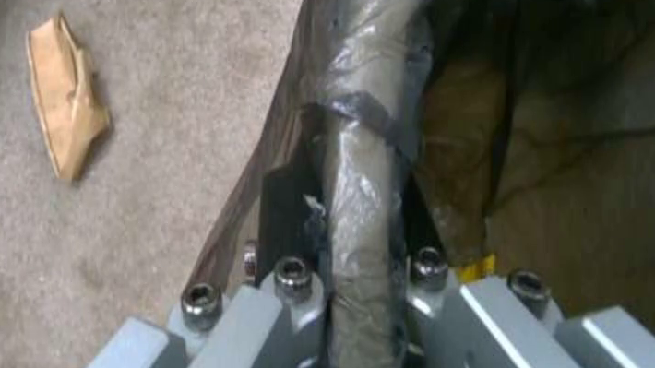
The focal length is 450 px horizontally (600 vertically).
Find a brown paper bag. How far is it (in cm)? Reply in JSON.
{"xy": [65, 95], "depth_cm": 59.1}
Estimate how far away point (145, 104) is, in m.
0.630
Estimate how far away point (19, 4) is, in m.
0.736
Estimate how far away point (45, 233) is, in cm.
55.3
